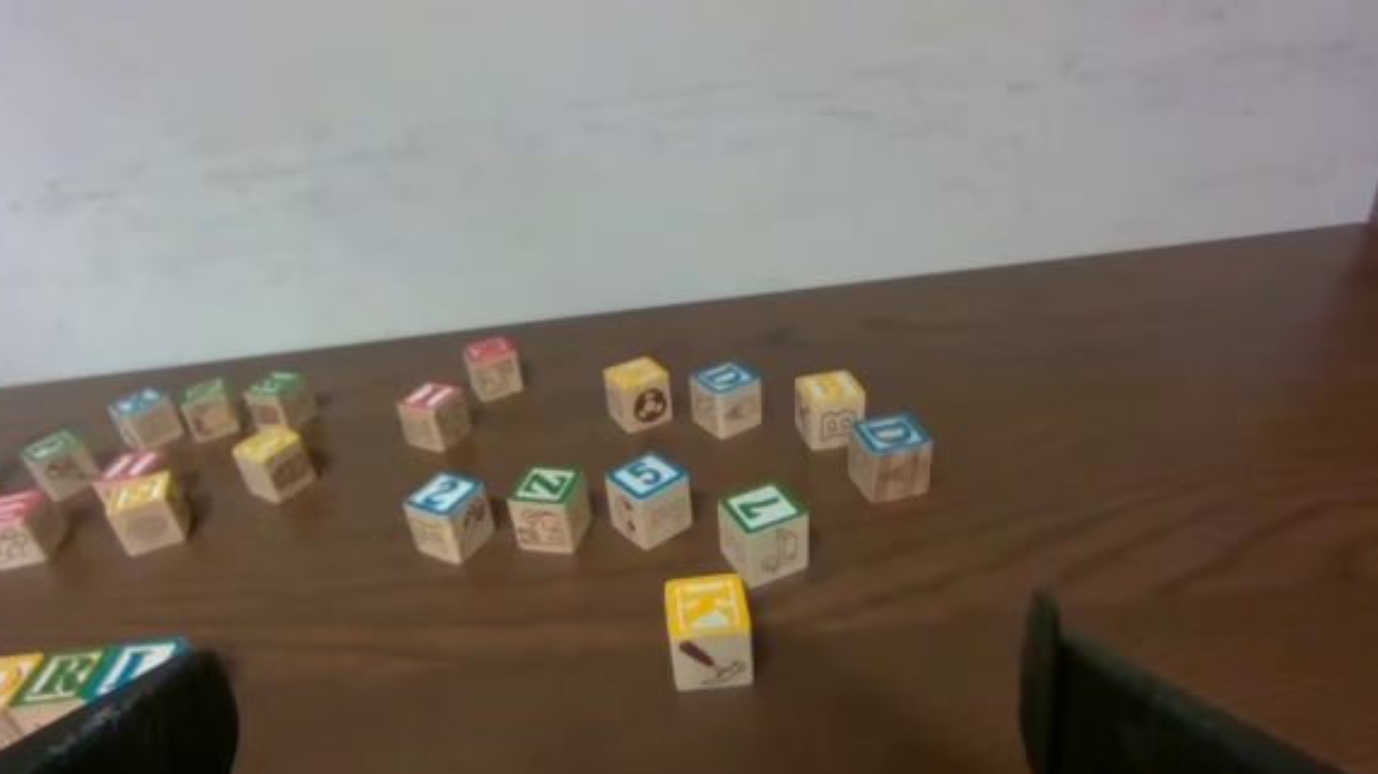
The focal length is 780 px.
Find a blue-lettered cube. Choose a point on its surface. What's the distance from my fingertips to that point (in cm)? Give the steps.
Where the fingertips would meet: at (611, 717), depth ≈ 9.5 cm
Blue-lettered cube: at (887, 449), depth ≈ 36.7 cm
Forward = object depth - fingertip depth = 36.7 - 9.5 = 27.2 cm
Right of the fingertips ≈ 12.9 cm
Down from the fingertips ≈ -2.5 cm
Total distance = √(forward² + right² + down²) = √(27.2² + 12.9² + (-2.5)²) = 30.2 cm
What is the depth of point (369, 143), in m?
0.56
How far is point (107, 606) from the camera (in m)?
0.39
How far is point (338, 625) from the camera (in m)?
0.35
